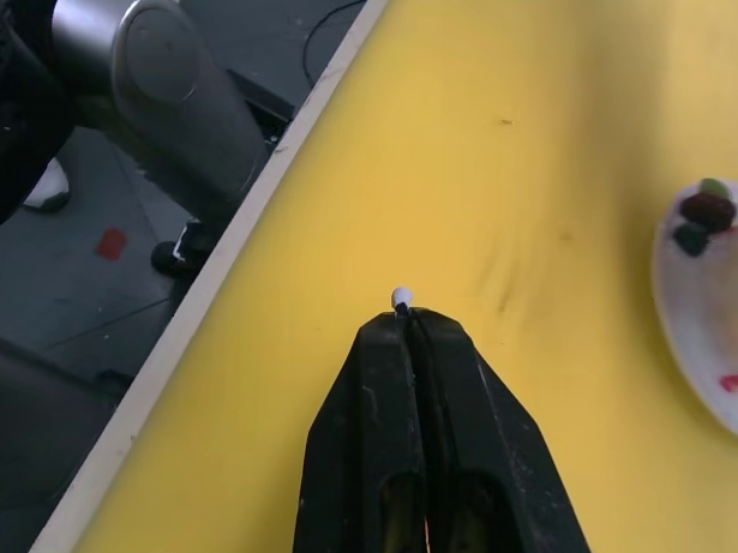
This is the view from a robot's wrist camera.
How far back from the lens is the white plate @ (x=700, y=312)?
The camera is 18.6 cm from the white plate @ (x=700, y=312).
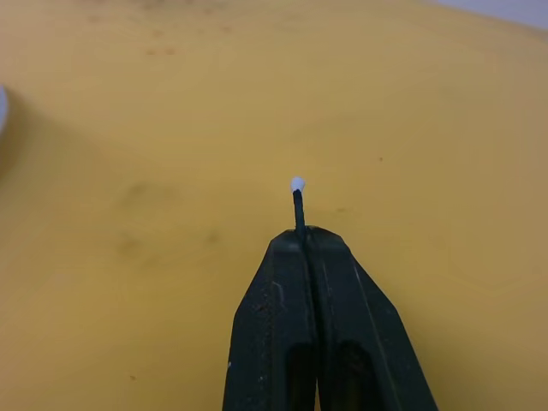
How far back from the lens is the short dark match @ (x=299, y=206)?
The camera is 11.4 cm from the short dark match @ (x=299, y=206).
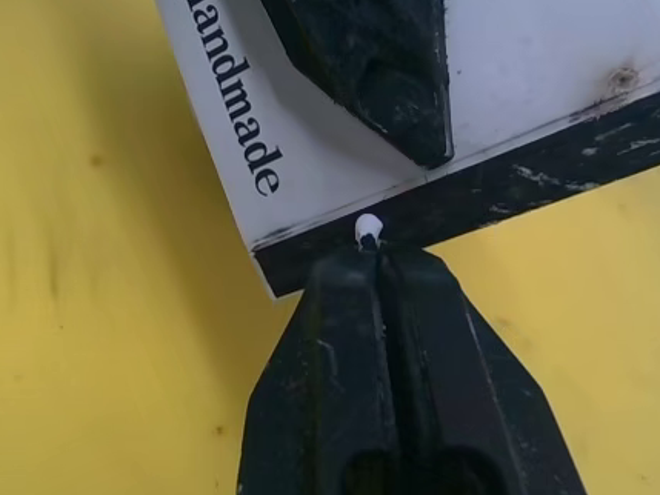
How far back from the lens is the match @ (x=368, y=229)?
The camera is 10.9 cm from the match @ (x=368, y=229).
